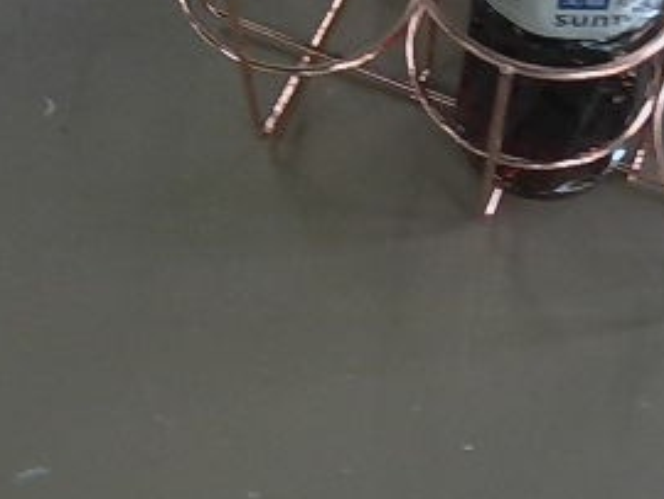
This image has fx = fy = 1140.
From the camera, how far is the surface at (15, 281) in centimeters? Tell me briefly. The camera is 42 centimeters from the surface at (15, 281).
Find the depth of the surface at (429, 148). I need it in centimeters. Tell me briefly. It's roughly 43 centimeters from the lens.
From the viewpoint of this shot, is the surface at (313, 470) under 30 centimeters away? Answer yes or no. no
What's the range from the camera to the surface at (212, 202) in centimeters? Tell me briefly. Estimated at 43 centimeters.
How far is the surface at (291, 377) from where the picture was taken in centimeters? Tell me briefly. That's 40 centimeters.
Distance from the surface at (15, 281) to the surface at (429, 148) in centimeters? Tell me briefly. Approximately 16 centimeters.
